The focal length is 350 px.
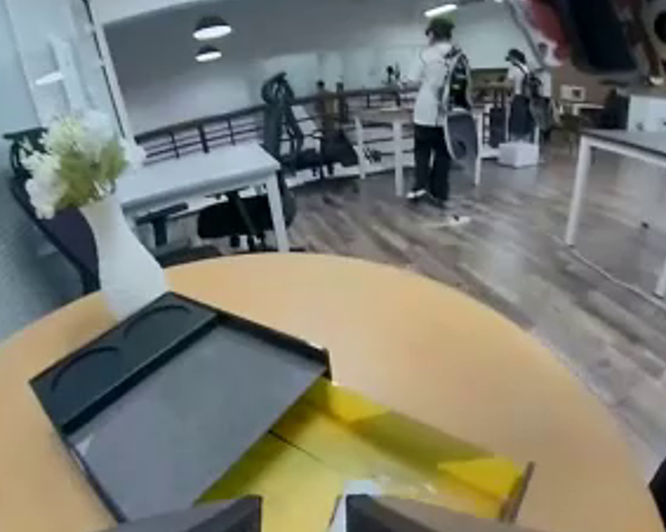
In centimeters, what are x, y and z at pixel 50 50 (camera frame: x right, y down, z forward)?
(-149.9, -127.6, 151.6)

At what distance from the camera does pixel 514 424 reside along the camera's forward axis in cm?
29.3

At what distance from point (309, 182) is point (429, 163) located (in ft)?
5.077

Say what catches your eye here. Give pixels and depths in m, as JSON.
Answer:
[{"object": "box", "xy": [417, 448], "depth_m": 0.262}, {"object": "lid", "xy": [184, 401], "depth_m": 0.273}]

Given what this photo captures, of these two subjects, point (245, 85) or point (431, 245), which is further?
point (245, 85)

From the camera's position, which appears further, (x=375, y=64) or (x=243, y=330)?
(x=375, y=64)

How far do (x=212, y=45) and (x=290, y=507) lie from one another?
17.363 feet

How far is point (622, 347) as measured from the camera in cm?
135.5

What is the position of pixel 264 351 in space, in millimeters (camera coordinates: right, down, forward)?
(-64, 81, 324)

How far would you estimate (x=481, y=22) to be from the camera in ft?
13.848

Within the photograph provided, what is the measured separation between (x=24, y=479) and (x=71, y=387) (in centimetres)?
13.7

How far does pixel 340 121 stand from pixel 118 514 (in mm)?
4145

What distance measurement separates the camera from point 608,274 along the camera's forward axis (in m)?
1.897

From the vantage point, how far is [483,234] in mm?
2497

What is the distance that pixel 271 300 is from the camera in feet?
1.766

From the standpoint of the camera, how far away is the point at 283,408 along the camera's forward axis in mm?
262

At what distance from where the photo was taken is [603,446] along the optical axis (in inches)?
10.08

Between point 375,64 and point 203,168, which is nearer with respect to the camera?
point 203,168
